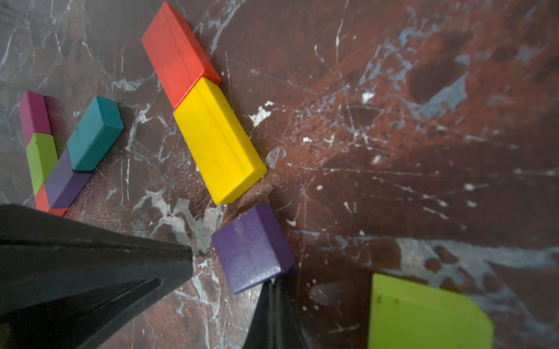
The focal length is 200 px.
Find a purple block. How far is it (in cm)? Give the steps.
Position in the image: (255, 255)
Opposite edges: (219, 260), (283, 233)
Size in pixels = sqrt((283 - 219)^2 + (260 - 233)^2) = 69 px
Real size: about 3.3 cm
Distance from the camera = focal length * real size / size in pixels = 200 * 3.3 / 69 = 9.6 cm
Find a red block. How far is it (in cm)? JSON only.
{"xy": [177, 56], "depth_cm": 11.4}
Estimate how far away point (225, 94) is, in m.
0.116
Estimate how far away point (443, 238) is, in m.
0.071
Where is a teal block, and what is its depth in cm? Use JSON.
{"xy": [100, 127], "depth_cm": 15.2}
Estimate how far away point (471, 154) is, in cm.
6.8
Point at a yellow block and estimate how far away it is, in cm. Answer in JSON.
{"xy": [231, 167], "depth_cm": 9.5}
